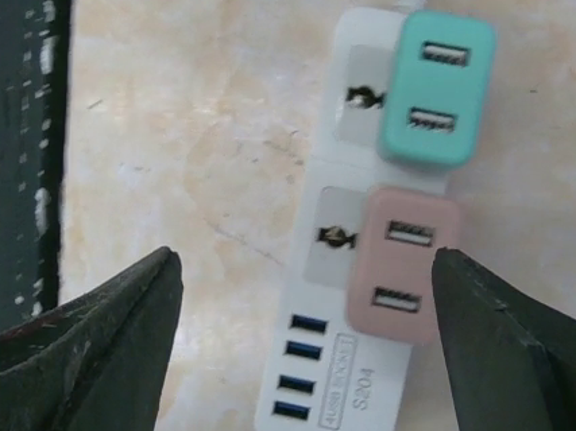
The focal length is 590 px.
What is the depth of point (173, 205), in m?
0.236
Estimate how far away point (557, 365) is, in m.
0.075
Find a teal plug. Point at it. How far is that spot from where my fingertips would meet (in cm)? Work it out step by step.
Where the fingertips would meet: at (309, 258), depth ≈ 14.9 cm
Teal plug: at (445, 45), depth ≈ 15.4 cm
Ahead = object depth - fingertip depth = 15.4 - 14.9 = 0.5 cm
Right of the fingertips ≈ 3.6 cm
Down from the fingertips ≈ -5.6 cm
Distance = √(ahead² + right² + down²) = √(0.5² + 3.6² + (-5.6)²) = 6.7 cm
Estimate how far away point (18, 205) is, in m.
0.237
